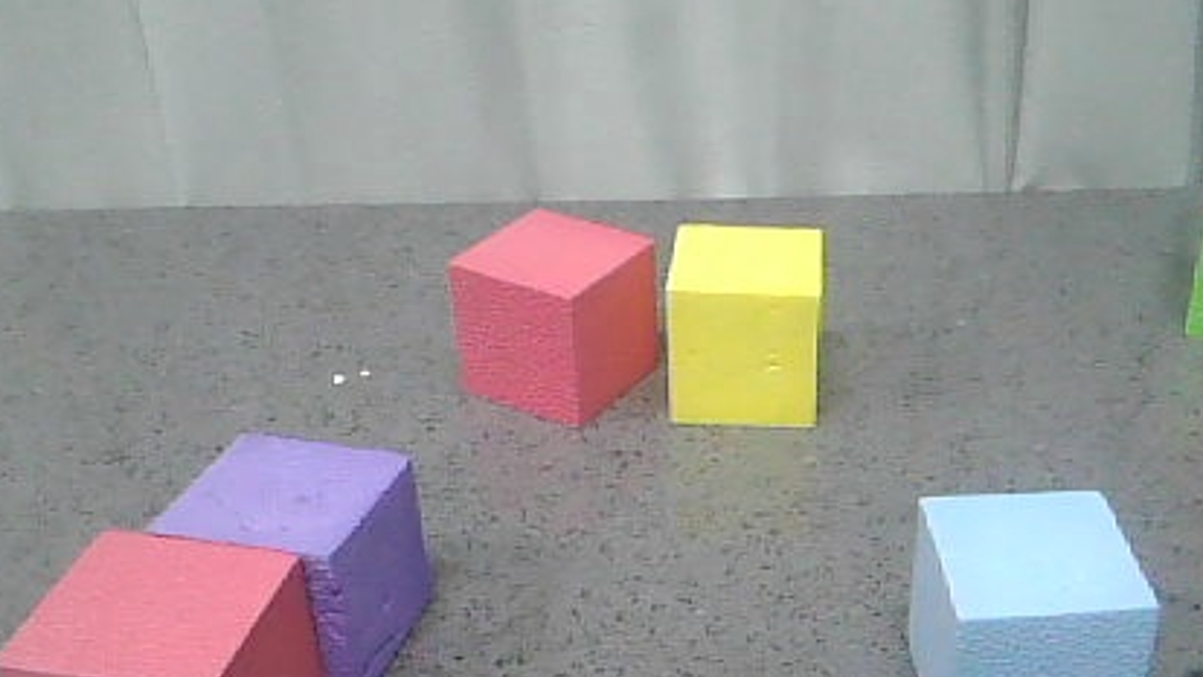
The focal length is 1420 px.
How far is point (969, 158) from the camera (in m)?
0.779
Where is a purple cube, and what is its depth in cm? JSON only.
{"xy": [335, 504], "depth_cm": 43.9}
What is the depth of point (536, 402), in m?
0.590
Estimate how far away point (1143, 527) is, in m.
0.538
